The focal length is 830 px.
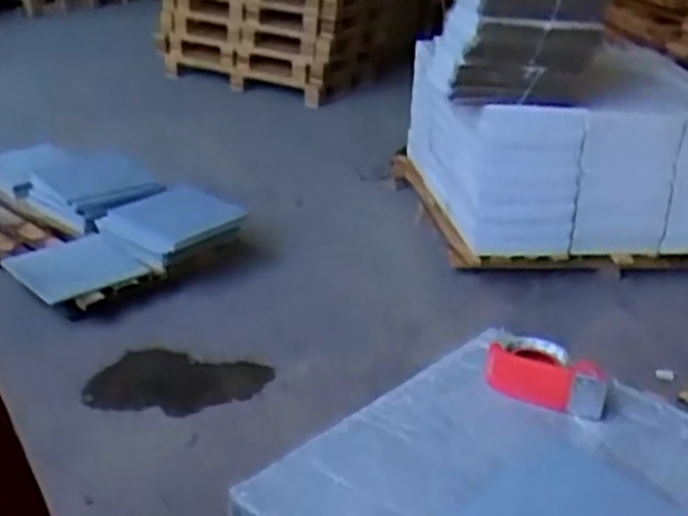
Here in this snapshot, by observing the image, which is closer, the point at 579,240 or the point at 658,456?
the point at 658,456

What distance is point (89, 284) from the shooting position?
2616 mm

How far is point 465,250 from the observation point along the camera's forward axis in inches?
111.66

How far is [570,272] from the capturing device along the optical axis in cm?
287.3

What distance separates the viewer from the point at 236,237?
2845mm

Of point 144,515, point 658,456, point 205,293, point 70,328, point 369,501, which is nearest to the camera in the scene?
point 369,501

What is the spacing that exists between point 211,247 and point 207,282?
17.1 cm

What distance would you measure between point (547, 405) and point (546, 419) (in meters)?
0.022

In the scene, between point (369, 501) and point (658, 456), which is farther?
point (658, 456)

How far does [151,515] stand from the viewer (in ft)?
5.629

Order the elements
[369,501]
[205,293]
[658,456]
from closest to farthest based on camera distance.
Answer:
[369,501] < [658,456] < [205,293]

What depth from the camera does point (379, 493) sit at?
0.851 meters

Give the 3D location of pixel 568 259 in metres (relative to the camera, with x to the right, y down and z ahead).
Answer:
(0.780, 0.006, 2.858)

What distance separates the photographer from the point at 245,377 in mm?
2181

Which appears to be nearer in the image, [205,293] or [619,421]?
[619,421]

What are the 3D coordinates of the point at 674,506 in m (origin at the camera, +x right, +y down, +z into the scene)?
(0.347, 0.262, 0.864)

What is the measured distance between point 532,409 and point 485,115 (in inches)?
72.61

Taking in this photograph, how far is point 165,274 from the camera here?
2666 mm

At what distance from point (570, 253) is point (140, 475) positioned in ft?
5.472

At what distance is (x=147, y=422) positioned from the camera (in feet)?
6.351

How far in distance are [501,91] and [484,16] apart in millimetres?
250

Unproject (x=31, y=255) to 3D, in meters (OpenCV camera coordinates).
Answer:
(-1.013, -0.009, 2.727)

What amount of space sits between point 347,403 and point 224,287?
60.0cm
